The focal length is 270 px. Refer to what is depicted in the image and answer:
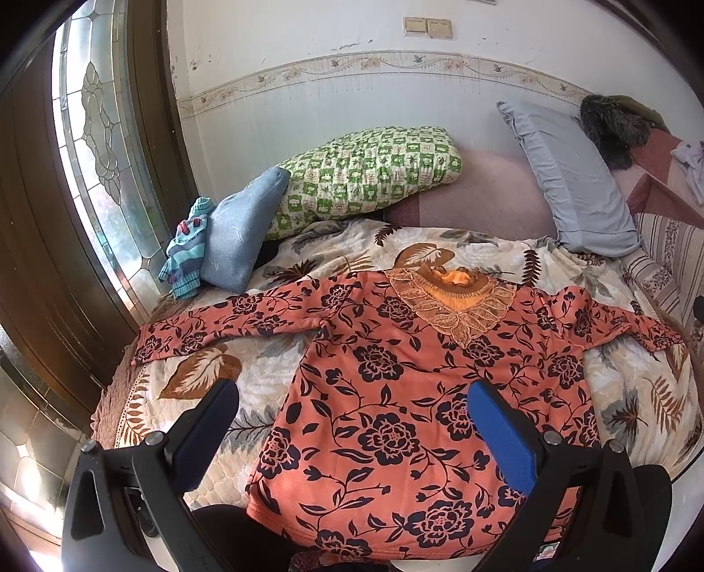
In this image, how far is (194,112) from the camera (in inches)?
32.71

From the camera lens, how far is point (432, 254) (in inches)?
24.96

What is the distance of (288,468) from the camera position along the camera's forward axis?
278 mm

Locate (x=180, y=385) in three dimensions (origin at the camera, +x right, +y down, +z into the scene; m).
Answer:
(-0.288, 0.139, 0.376)

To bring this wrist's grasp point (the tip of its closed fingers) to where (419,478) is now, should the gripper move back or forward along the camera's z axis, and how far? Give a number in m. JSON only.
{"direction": "forward", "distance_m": 0.129}

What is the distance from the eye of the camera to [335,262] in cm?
60.5

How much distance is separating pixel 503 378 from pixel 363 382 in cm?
21.1

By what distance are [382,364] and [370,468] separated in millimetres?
153

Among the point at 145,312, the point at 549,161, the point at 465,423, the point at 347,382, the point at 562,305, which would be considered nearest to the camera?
the point at 465,423

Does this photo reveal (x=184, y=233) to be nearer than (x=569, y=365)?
No

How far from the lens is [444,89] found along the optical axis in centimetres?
69.4

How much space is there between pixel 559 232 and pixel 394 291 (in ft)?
1.811

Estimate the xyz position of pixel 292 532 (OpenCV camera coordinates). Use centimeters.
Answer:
(-6.9, 27.0, 22.7)

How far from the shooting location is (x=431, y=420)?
31.4cm

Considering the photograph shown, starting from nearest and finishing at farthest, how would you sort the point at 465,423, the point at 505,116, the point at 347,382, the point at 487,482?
the point at 487,482 → the point at 465,423 → the point at 347,382 → the point at 505,116

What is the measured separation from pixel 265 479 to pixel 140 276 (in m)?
0.911

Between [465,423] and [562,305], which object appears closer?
[465,423]

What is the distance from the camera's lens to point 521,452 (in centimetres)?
6.2

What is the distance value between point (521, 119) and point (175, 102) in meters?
1.316

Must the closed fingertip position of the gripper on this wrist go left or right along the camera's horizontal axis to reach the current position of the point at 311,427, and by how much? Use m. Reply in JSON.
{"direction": "left", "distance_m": 0.050}

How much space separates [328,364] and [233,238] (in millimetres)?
385

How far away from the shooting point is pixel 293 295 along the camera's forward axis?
0.525 metres

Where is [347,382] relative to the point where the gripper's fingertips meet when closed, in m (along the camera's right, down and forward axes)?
(-0.004, 0.076, 0.236)

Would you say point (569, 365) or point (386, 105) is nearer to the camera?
point (569, 365)

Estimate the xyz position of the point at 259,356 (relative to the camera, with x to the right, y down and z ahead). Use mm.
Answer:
(-151, 89, 423)

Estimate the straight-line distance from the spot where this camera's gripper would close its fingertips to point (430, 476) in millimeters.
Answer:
231

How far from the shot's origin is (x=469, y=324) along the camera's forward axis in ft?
1.465
